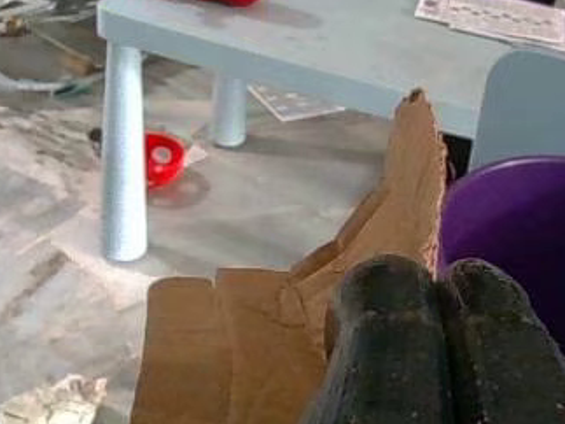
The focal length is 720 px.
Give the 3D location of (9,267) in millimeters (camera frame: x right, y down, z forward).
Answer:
(-459, 95, 1274)

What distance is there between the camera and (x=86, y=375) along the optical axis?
1.107m

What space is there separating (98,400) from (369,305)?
3.437ft

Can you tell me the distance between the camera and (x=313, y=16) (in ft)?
3.597

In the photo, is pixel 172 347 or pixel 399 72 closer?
pixel 172 347

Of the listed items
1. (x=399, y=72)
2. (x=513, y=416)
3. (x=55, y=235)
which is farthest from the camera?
(x=55, y=235)

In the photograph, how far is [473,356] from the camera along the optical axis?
0.069 m

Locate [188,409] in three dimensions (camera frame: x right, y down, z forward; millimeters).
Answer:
(-18, 37, 136)

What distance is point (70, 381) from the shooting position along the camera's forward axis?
1.065m

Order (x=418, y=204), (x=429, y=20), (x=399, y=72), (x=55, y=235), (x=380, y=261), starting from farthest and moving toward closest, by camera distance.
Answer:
(x=55, y=235) > (x=429, y=20) > (x=399, y=72) > (x=418, y=204) > (x=380, y=261)

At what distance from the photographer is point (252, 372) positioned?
5.72 inches

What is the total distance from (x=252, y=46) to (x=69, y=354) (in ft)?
1.803

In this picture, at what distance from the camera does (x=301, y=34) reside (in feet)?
3.401

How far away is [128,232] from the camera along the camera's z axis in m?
1.264

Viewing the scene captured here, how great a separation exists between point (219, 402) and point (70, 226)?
1287 millimetres

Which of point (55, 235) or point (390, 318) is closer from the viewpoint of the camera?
point (390, 318)

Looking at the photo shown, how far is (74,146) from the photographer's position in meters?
1.574

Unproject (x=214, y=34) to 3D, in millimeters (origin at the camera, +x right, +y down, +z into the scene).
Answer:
(-91, -244, 1004)

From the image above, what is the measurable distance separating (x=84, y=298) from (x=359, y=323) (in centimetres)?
120.7

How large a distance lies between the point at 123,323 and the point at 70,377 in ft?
0.447

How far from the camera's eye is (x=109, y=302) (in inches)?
48.24

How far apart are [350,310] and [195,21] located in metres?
0.995

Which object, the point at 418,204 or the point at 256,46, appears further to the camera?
the point at 256,46
